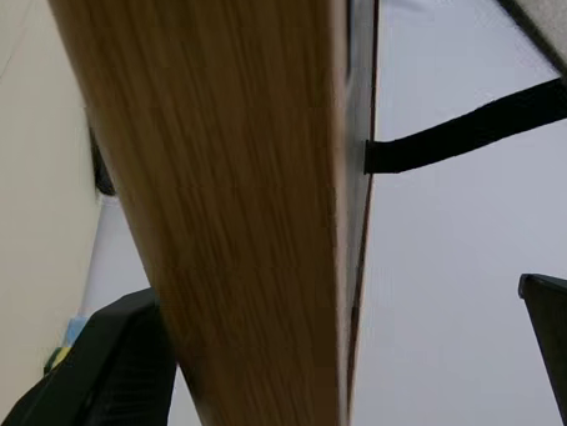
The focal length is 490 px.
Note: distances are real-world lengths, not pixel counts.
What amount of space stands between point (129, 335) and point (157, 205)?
0.023m

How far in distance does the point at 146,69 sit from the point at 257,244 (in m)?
0.024

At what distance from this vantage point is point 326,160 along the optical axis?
0.189ft

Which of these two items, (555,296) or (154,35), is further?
(555,296)

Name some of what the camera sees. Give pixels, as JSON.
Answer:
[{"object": "black strap", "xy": [466, 133]}]

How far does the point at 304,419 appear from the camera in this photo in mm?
83

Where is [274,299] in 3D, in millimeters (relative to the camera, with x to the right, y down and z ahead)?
(-1, 12, 68)

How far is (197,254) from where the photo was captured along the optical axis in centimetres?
6.5

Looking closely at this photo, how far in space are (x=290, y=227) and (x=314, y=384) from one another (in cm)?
3.0

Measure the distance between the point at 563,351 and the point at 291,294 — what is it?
53 mm

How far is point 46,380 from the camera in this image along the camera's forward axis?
0.066 m

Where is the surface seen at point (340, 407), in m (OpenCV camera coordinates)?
(0.010, 0.033, 0.081)

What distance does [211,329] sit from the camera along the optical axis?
2.82 inches

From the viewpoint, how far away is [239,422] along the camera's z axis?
0.278 feet

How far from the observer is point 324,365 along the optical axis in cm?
7.5

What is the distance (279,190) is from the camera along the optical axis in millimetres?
60

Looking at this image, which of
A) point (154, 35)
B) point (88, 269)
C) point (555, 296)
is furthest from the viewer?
point (88, 269)

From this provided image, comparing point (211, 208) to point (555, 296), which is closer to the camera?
point (211, 208)
